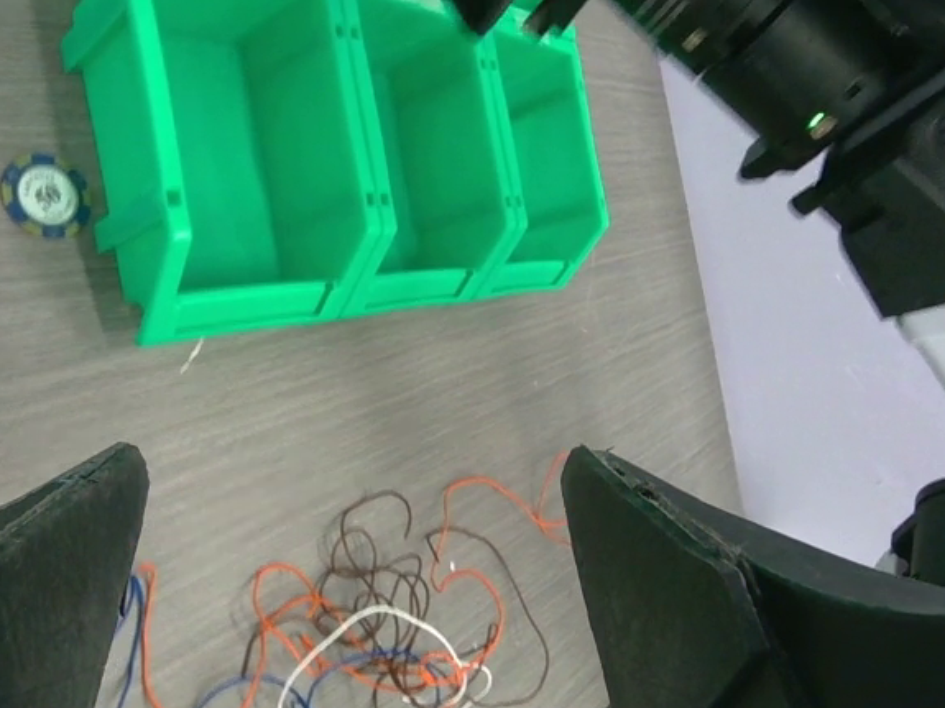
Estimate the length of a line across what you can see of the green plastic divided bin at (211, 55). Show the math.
Physical size ≈ 13.3 cm
Opposite edges: (101, 167), (364, 120)
Size in the image = sqrt((364 - 101)^2 + (167 - 120)^2) = 267 px
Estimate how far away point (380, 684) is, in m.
0.442
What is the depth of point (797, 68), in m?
0.258
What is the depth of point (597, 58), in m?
0.722
